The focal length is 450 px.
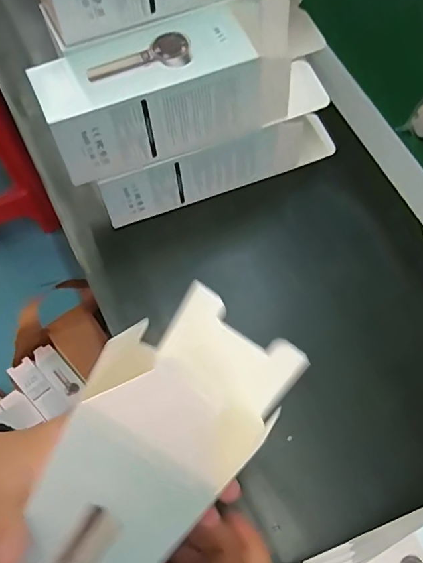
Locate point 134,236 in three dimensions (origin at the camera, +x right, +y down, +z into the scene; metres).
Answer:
(-0.072, -0.036, 0.454)

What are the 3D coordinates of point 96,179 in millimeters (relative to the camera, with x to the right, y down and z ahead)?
(-91, -75, 394)

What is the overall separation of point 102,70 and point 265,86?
12.3 centimetres

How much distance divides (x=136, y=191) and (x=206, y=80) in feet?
0.348

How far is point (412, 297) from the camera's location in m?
0.400

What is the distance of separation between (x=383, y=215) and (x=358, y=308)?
0.109 metres

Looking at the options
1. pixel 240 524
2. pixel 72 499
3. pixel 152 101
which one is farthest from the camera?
pixel 152 101

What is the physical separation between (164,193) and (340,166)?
0.588 feet

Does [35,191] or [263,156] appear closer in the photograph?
[263,156]

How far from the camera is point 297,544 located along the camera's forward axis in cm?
29.9

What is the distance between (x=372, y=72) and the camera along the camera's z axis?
212.2cm

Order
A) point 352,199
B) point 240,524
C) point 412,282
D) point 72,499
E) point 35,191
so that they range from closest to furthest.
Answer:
point 72,499
point 240,524
point 412,282
point 352,199
point 35,191

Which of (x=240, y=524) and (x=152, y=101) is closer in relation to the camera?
(x=240, y=524)

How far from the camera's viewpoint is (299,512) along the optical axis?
1.024 ft

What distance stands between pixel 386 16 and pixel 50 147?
188.7 centimetres

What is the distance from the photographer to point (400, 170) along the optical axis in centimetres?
46.9

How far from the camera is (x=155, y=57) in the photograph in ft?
1.232

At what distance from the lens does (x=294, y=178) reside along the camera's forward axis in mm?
473

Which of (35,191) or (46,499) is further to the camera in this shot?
(35,191)

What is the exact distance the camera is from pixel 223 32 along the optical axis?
389mm

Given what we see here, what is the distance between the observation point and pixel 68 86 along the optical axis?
1.192 feet

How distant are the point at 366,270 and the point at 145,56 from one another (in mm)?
245

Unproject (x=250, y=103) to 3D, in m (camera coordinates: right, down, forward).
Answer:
(0.033, -0.135, 0.400)
